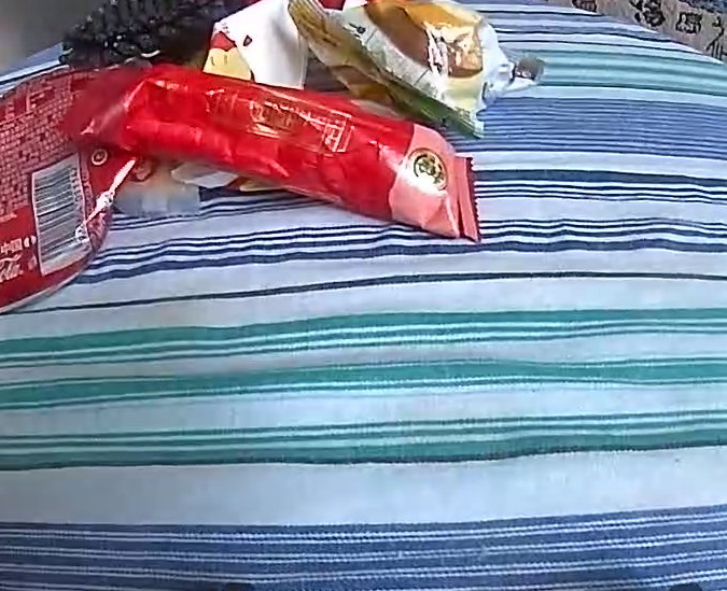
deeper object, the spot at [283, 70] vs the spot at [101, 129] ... The spot at [283, 70]
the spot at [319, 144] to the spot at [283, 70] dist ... 81 millimeters
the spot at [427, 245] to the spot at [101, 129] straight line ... 104 millimeters
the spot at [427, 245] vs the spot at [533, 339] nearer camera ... The spot at [533, 339]
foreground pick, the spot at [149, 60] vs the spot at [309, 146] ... The spot at [309, 146]
